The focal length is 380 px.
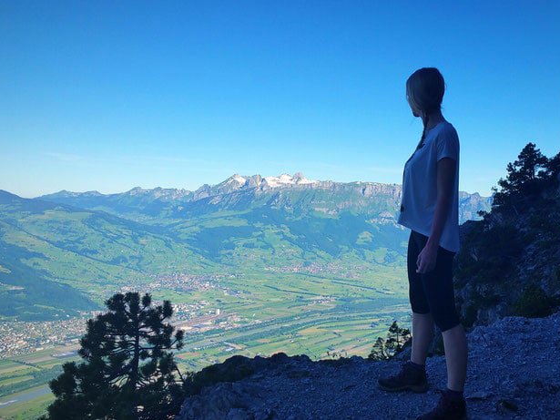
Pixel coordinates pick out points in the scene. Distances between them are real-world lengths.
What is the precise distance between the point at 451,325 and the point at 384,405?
6.16 feet

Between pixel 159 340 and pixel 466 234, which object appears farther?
pixel 466 234

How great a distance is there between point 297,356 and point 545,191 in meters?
38.1

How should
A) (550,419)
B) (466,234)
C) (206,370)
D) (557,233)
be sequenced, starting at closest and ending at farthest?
(550,419)
(206,370)
(557,233)
(466,234)

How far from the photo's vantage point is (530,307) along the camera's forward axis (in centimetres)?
1340

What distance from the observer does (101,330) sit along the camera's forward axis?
15.5m

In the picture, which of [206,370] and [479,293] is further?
[479,293]

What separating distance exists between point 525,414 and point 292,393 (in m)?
3.73

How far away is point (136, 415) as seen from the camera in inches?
375

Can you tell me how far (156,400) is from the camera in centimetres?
1008

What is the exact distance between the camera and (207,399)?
7.41 metres

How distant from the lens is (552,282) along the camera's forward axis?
20713 millimetres

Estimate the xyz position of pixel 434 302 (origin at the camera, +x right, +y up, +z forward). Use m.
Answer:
(1.68, -1.00, 3.97)

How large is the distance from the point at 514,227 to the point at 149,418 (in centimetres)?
3480

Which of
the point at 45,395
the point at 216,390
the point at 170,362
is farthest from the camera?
the point at 45,395

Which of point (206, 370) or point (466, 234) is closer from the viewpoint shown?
point (206, 370)

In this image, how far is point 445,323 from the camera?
3900 millimetres

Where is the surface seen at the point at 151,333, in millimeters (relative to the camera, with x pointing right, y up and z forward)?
(-5316, -5195, 16518)

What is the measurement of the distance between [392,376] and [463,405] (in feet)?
4.98

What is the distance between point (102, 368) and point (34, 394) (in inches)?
3397

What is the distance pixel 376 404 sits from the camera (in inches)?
203

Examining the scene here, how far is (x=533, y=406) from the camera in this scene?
14.8 feet

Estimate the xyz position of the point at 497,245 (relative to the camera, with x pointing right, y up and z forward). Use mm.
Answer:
(18553, -3020, 30721)
